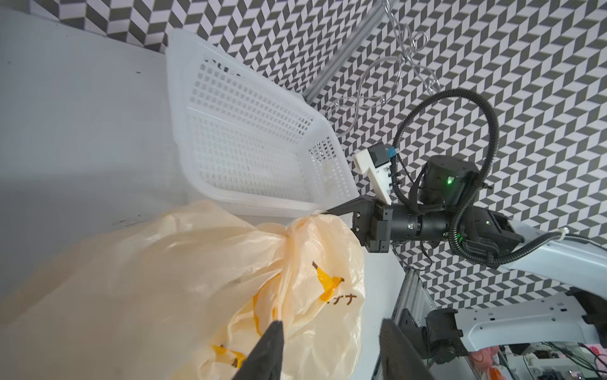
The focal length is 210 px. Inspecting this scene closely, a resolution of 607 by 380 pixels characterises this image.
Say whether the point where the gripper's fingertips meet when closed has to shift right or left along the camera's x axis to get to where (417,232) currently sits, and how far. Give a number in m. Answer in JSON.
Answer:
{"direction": "right", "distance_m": 0.152}

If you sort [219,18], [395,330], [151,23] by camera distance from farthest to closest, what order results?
[219,18] > [151,23] > [395,330]

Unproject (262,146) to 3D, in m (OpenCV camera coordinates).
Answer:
(-0.129, -0.119, 0.508)

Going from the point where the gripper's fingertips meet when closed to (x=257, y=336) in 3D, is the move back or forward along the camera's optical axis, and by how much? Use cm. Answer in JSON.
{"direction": "forward", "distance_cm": 5.6}

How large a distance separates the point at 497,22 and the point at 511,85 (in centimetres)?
15.1

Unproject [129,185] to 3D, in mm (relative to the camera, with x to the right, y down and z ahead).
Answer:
(-243, -17, 273)

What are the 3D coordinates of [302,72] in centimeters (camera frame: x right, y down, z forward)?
(-4.6, -38.2, 68.1)

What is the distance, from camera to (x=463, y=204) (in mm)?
289

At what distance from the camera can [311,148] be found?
56.6 centimetres

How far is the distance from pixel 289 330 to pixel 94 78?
42.0cm

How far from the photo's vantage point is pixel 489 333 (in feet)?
1.265

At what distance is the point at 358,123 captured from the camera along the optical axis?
75.5 cm

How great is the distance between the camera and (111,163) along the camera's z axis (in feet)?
0.888

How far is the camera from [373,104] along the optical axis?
717 mm

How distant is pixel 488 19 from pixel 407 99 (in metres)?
0.237

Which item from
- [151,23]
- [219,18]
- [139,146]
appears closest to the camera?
[139,146]

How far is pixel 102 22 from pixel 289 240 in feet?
1.515

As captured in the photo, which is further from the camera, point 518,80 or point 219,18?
point 518,80

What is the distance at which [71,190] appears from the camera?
0.234 metres

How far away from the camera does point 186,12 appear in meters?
0.382

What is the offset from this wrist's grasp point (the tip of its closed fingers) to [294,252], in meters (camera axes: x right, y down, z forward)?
(-0.017, -0.012, 0.067)

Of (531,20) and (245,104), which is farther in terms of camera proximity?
(531,20)

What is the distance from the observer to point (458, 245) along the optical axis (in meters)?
0.308

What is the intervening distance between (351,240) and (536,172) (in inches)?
25.82

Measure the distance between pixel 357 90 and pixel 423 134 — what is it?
0.856 feet

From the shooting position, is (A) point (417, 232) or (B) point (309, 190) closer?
(A) point (417, 232)

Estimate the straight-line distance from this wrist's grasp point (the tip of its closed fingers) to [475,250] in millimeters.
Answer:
301
